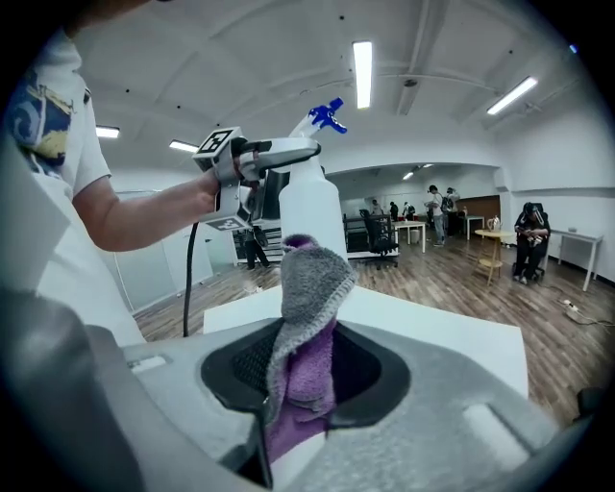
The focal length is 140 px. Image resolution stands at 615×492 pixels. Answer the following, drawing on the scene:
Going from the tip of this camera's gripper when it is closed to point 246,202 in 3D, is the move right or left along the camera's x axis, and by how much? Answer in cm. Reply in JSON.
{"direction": "left", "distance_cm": 7.6}

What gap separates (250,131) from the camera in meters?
2.924

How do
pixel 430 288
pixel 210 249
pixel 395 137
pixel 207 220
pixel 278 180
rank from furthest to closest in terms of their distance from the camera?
pixel 210 249 > pixel 395 137 > pixel 430 288 > pixel 278 180 > pixel 207 220

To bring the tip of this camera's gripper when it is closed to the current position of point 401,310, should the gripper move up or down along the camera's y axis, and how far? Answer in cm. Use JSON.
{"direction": "down", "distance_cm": 14.5}

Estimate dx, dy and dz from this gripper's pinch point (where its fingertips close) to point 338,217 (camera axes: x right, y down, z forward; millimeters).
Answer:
(41, -89, 63)

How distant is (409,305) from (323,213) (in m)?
0.458

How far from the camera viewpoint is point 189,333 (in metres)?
1.297

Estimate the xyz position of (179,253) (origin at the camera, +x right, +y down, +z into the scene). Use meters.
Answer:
(-3.020, 0.128, 2.676)

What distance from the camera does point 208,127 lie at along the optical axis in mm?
2294

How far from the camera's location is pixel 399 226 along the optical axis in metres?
3.174

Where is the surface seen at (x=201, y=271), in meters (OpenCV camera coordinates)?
(-2.808, 0.614, 3.205)

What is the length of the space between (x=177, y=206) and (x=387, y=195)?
5991mm

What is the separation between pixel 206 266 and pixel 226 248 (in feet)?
2.950

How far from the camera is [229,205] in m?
0.165

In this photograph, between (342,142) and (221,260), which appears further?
(221,260)

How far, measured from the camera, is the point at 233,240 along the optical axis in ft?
13.951

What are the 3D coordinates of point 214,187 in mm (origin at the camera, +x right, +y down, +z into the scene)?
(-131, -82, 169)

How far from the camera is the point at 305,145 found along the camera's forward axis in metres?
0.157

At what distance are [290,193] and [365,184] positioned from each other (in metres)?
5.624

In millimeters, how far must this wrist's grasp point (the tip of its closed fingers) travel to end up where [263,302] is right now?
538

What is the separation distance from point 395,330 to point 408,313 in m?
0.088

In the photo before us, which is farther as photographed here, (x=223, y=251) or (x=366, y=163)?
(x=223, y=251)

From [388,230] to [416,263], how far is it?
102.5cm

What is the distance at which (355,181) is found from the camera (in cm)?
492.8

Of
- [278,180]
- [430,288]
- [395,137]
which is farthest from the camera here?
[395,137]

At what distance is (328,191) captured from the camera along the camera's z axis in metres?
0.163

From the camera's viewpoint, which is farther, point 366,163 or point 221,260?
point 221,260
